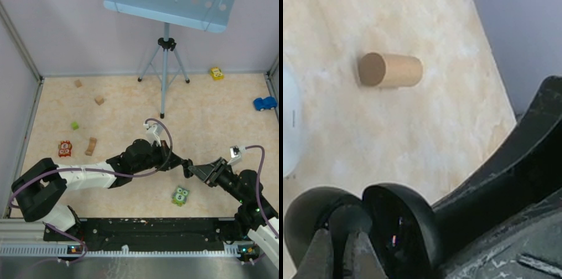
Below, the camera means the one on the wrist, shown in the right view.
Of the tan wooden peg at pixel [389, 67] and the spot at pixel [540, 92], which one is farther from the camera?
[a] the spot at pixel [540, 92]
[b] the tan wooden peg at pixel [389, 67]
Answer:
b
The spot at pixel [512, 205] vs the small dark rounded earbud at pixel [350, 211]: is the first one nearer the camera?
[a] Yes
[b] No
Answer:
b
how far the small dark rounded earbud at pixel [350, 211] from the spot at pixel [557, 93]
[a] 15.2 inches
[b] 8.6 inches
[c] 27.0 inches
[d] 4.8 inches
Answer:
d
Which one is more in the foreground, the spot at pixel [398, 46] or the spot at pixel [505, 226]?
[a] the spot at pixel [398, 46]
[b] the spot at pixel [505, 226]
Answer:
b
Tell me the distance from the camera to the spot at pixel [548, 272].
[a] 7.5 inches
[b] 3.8 inches
Answer:
a
